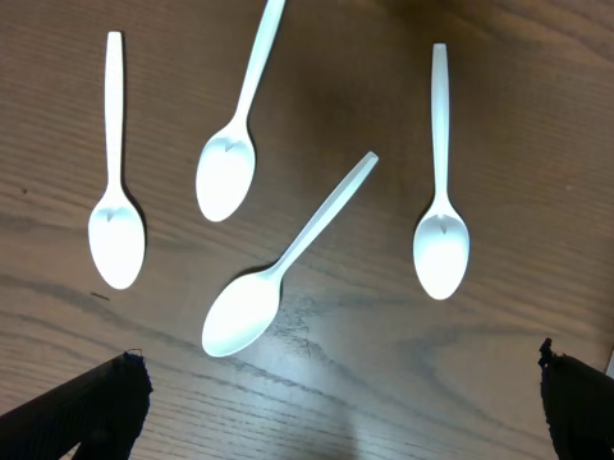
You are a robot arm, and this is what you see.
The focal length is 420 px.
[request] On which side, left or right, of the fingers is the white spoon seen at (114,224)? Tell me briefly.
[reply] The answer is left.
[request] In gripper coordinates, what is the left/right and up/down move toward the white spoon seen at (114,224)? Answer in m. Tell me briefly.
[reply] It's 0.150 m to the left and 0.045 m down.
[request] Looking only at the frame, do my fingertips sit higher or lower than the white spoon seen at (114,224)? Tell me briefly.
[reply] The fingertips are lower in the frame.
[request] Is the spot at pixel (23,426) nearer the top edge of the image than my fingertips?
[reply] No.
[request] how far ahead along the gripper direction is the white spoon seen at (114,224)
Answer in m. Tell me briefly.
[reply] The white spoon seen at (114,224) is 0.177 m ahead.
